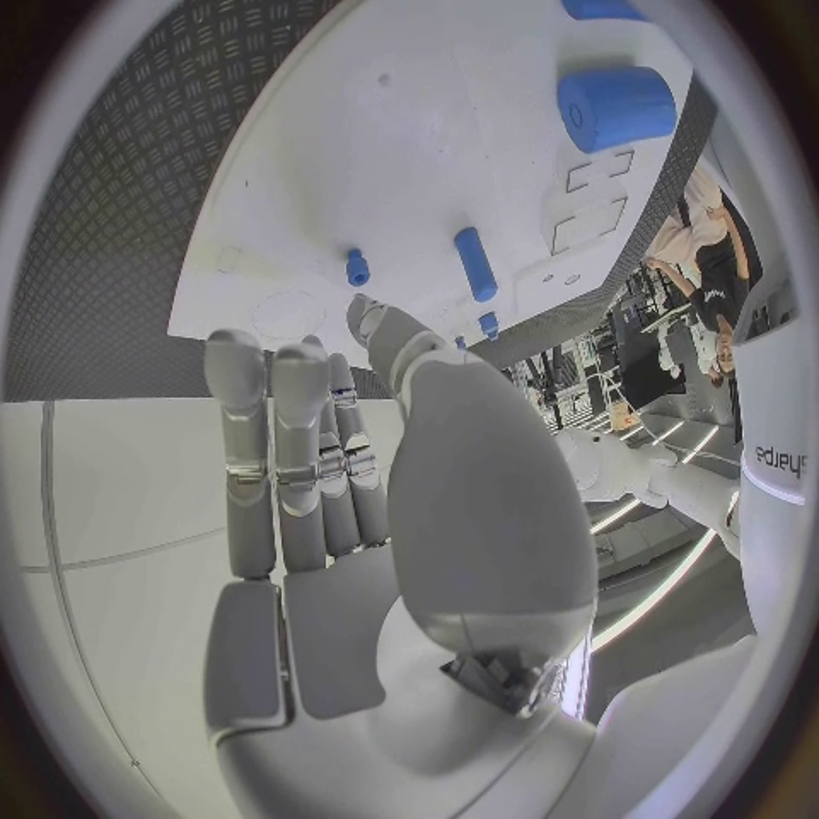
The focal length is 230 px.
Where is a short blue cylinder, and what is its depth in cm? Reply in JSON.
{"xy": [482, 280], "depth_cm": 12.4}
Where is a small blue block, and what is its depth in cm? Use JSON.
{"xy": [357, 265], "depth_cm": 12.4}
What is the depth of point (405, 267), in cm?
16.7
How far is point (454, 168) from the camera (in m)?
0.098
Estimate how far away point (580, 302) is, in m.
0.325
